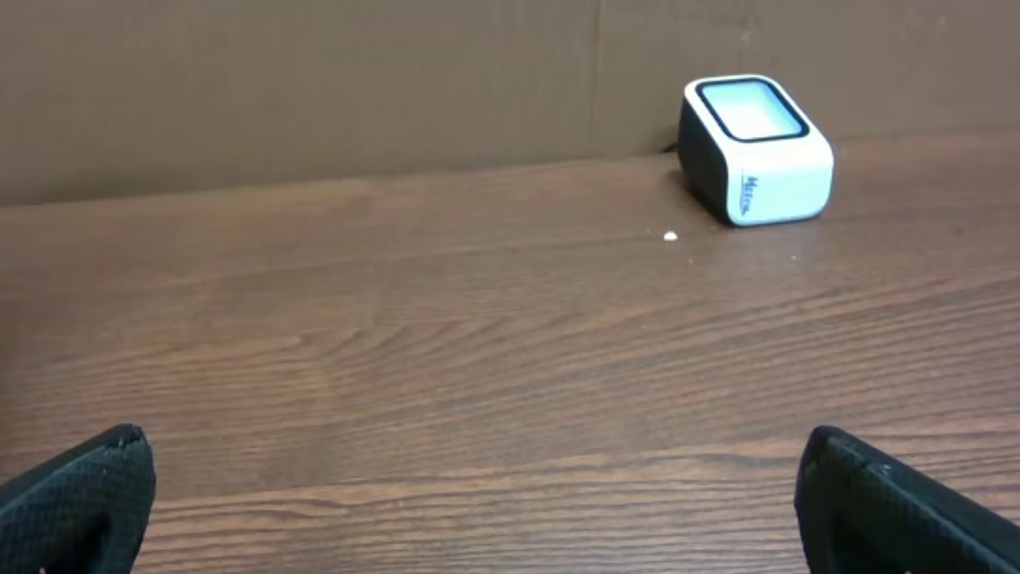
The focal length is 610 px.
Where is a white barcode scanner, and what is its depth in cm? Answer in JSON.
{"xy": [753, 149], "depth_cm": 47.1}
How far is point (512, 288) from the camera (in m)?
0.434
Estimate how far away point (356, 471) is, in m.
0.303
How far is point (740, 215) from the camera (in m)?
0.484
